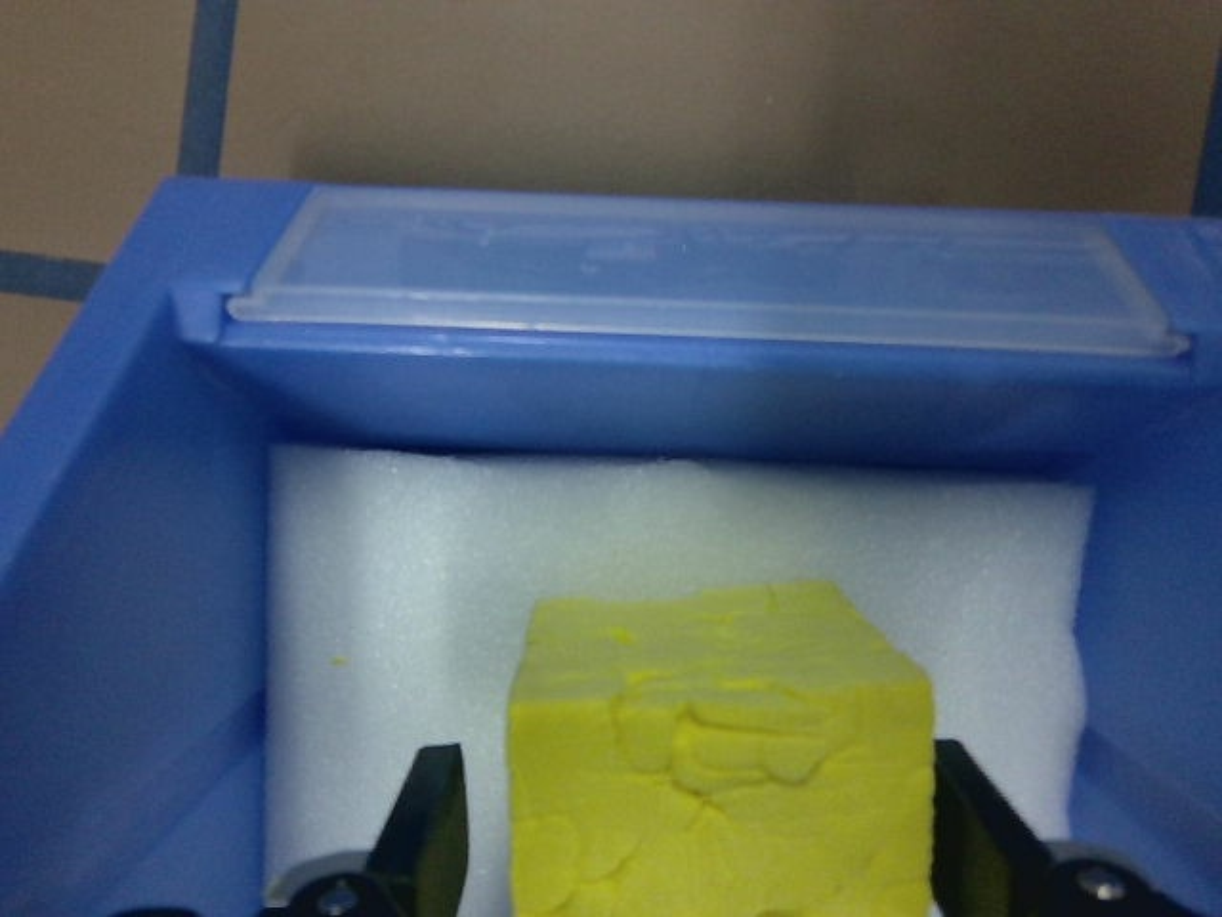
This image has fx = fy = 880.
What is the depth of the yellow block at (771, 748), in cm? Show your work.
Actual size ~ 5.9 cm
Edges: (506, 748), (932, 748)
Size in pixels = 932 - 506 = 426 px
Distance = focal length * actual size / size in pixels = 880 * 5.9 / 426 = 12.2 cm
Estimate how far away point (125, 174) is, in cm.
20.8
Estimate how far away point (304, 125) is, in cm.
20.7
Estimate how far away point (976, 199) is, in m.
0.207
